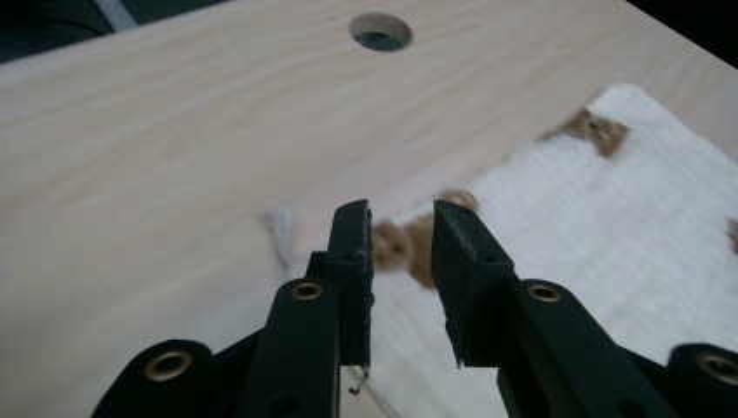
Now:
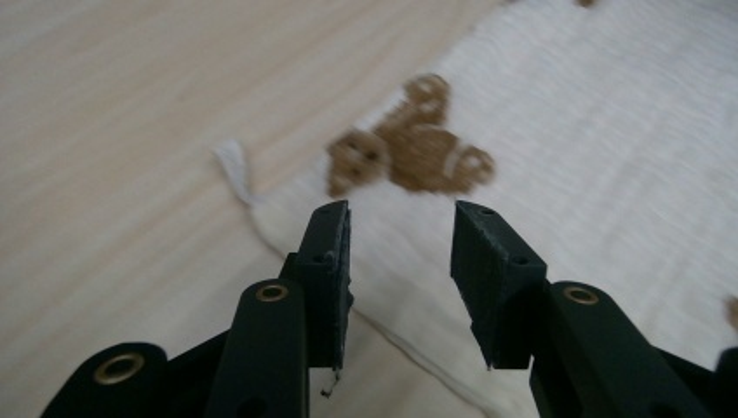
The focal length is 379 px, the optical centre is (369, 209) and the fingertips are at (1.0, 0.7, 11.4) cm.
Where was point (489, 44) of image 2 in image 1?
[519, 175]
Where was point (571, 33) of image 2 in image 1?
[589, 180]
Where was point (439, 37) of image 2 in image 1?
[478, 162]
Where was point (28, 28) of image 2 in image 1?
[125, 123]
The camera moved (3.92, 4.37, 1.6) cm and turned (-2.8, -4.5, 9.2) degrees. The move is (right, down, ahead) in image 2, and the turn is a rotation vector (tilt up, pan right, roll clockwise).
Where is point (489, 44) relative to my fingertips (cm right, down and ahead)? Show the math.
Same point in image 1: (519, 175)
Lens distortion: small
Without the rotation = (519, 175) rotated by (2.8, 4.5, -9.2) degrees = (546, 128)
Disparity in y = 128 - 44 = 84 px
Pixels from centre = 128 - 209 = -81 px
Depth = (focal length · move down - pixels from centre · move ahead) / disparity = (379 · 4.37 - (-81) · 1.6) / 84 = (1656.23 - (-129.6)) / 84 = 1785.83 / 84 = 21.3 cm
Right of the camera = (x - centre x) · depth / focal length = (489 - 369) · 21.3 / 379 = 6.7 cm
Down from the camera = (y - centre y) · depth / focal length = (44 - 209) · 21.3 / 379 = -9.3 cm
From the fingertips = (right, down, depth) - fingertips = (6.7, -9.3, 21.3) - (1.0, 0.7, 11.4) = (5.7, -10.0, 9.9) cm
Is that point where the fingertips would close? no
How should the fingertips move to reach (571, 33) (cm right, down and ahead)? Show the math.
Same point in image 1: (589, 180)
Lens distortion: small
Without the rotation = (589, 180) rotated by (2.8, 4.5, -9.2) degrees = (623, 120)
Disparity in y = 120 - 33 = 87 px
Pixels from centre = 120 - 209 = -89 px
Depth = (focal length · move down - pixels from centre · move ahead) / disparity = (379 · 4.37 - (-89) · 1.6) / 87 = (1656.23 - (-142.4)) / 87 = 1798.63 / 87 = 20.7 cm
Right of the camera ≈ 11.2 cm
Down from the camera ≈ -9.7 cm
From the fingertips = (right, down, depth) - fingertips = (11.2, -9.7, 20.7) - (1.0, 0.7, 11.4) = (10.2, -10.4, 9.3) cm
Is that point where the fingertips would close? no
